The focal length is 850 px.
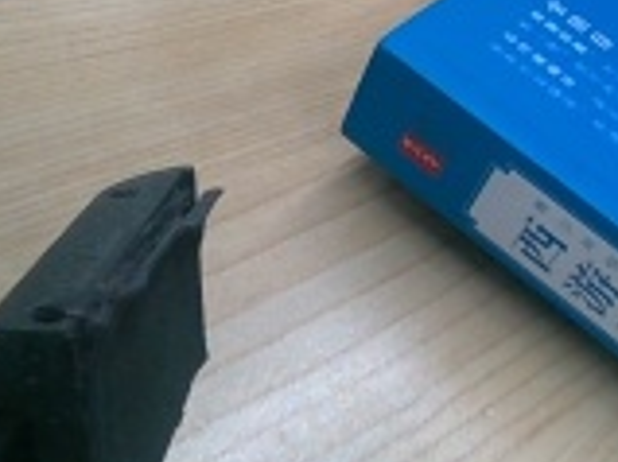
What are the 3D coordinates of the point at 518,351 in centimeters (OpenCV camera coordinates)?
(4.8, 2.7, 19.0)

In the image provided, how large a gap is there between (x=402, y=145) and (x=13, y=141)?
0.285ft

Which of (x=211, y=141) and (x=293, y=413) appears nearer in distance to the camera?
(x=293, y=413)

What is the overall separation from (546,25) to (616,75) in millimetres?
19

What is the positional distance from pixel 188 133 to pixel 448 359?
3.17 inches

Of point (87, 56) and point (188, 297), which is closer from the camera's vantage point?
point (188, 297)

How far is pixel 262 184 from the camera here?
20.0 centimetres

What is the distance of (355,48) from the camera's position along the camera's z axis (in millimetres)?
231

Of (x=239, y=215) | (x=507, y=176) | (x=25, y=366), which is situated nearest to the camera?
(x=25, y=366)

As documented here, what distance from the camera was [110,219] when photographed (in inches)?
3.45

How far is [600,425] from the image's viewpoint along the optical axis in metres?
0.184

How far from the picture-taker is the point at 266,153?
0.205m

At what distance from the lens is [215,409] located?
0.169 metres

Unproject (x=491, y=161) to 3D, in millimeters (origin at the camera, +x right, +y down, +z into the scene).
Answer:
(37, -14, 167)

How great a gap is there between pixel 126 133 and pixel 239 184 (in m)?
0.029

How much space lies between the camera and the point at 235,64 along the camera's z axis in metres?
0.219

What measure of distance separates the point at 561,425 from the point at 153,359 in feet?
0.404

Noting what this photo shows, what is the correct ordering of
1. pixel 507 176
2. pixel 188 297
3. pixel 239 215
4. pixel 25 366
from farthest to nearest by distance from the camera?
pixel 239 215 → pixel 507 176 → pixel 188 297 → pixel 25 366

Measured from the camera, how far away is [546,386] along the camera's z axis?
18.6 centimetres

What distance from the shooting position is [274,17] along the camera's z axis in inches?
9.09

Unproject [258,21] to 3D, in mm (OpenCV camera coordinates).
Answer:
(-13, -58, 229)

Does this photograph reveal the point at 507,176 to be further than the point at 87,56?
No

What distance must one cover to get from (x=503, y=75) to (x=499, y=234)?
33 mm
